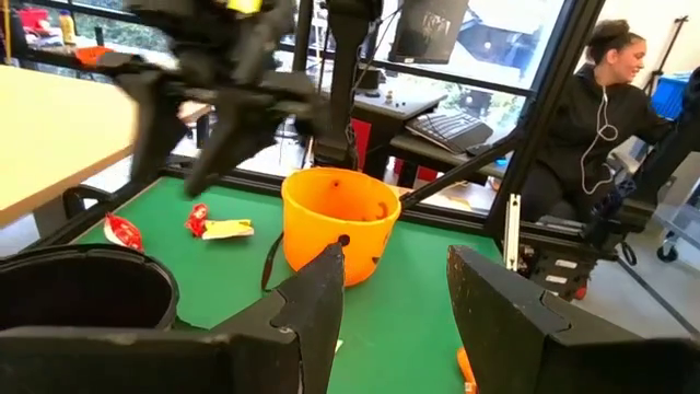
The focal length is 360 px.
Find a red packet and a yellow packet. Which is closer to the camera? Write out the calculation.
Red packet: at (123, 233), depth ≈ 53.4 cm
Yellow packet: at (222, 229), depth ≈ 58.8 cm
Compare the depths: 53.4 < 58.8
Answer: red packet
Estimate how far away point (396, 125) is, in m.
1.056
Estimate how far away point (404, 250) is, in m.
0.664
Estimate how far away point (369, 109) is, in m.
1.056
